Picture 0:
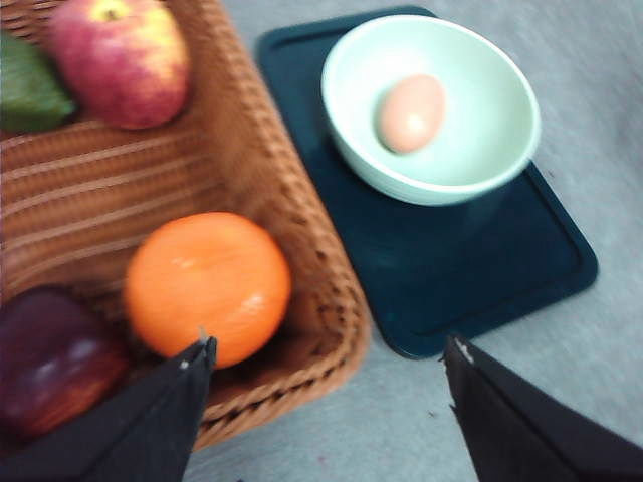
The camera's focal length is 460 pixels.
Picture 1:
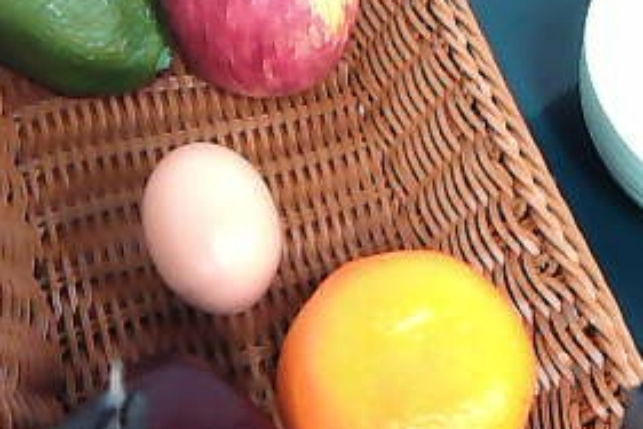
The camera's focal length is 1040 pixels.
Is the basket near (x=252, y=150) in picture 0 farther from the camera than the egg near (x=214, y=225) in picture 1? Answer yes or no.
No
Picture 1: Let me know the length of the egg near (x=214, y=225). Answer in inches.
Around 2.4 inches
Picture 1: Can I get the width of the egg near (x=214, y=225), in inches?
Around 1.7 inches
